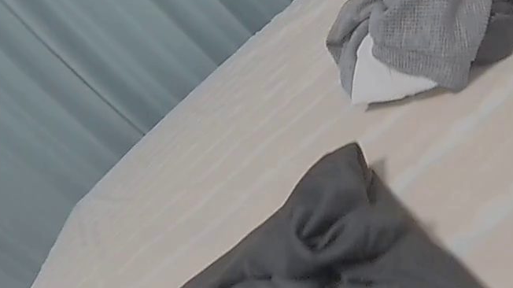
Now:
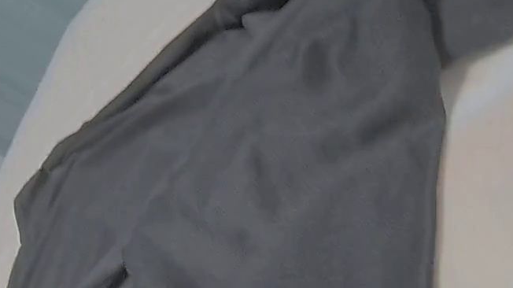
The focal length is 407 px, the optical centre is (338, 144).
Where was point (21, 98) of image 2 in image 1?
[18, 269]
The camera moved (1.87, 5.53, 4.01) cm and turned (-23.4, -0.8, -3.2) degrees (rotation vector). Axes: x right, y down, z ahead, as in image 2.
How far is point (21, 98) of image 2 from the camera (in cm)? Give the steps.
In image 1: (18, 269)
Lens distortion: too large to triangulate
Depth ~ 178.1 cm
